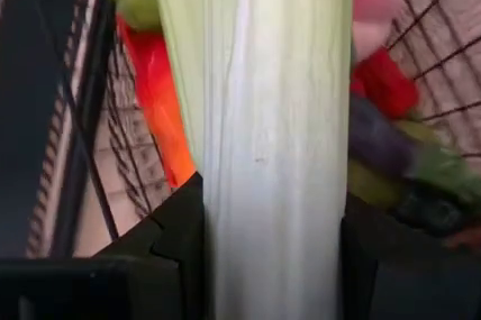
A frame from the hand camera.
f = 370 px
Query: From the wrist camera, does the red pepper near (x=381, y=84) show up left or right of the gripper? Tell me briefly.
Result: The red pepper near (x=381, y=84)? right.
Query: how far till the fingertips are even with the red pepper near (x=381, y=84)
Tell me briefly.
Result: The red pepper near (x=381, y=84) is 5.4in ahead.
